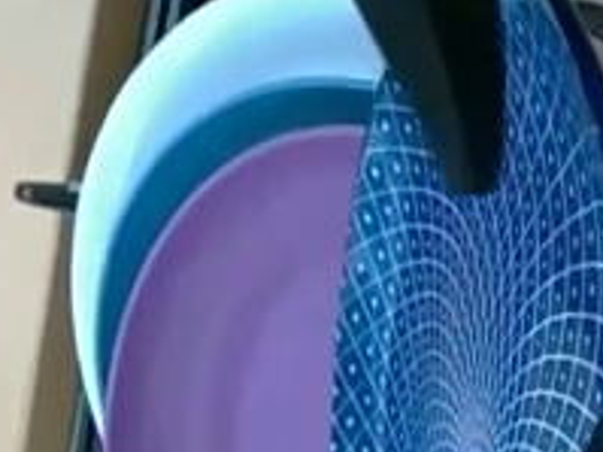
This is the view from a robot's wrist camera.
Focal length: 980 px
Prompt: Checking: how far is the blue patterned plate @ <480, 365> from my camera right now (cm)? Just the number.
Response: 16.1

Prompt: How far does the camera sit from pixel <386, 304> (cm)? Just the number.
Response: 19.8

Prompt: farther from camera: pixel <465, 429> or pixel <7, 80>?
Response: pixel <7, 80>

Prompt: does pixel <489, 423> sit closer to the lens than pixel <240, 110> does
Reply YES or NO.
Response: YES.

